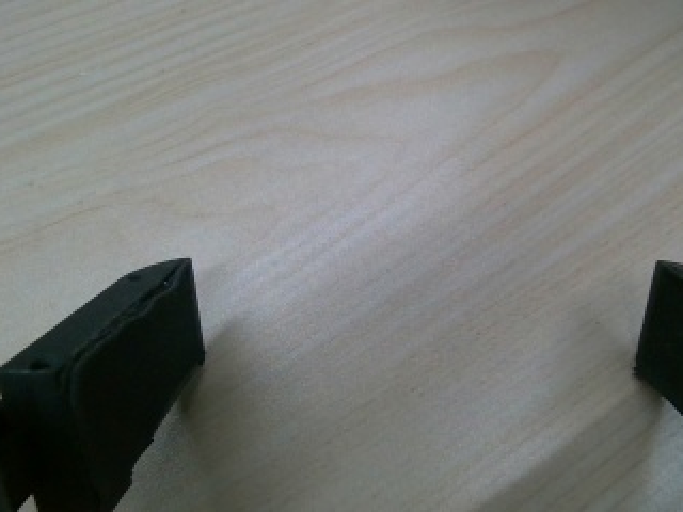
**Question:** Of the spot at <218, 481> and the spot at <316, 171>, which is a longer way from the camera?
**Answer:** The spot at <316, 171> is more distant.

**Question:** what is distance of the spot at <468, 39> to the camera
Round it.
**Answer:** Somewhere near 14 centimeters.

**Question:** please estimate depth for the spot at <340, 58>
Round it.
**Answer:** Its depth is about 14 centimeters.

**Question:** From where the camera stands, is the spot at <385, 376> or the spot at <3, 161> closer?
**Answer:** The spot at <385, 376>, it seems.

**Question:** Tell me the distance between the spot at <468, 39> and the spot at <3, 161>. Round it.
**Answer:** I'd say 13 centimeters.

**Question:** Compute the depth of the spot at <176, 474> in camera coordinates. Round it.
**Answer:** Looks like 9 centimeters.

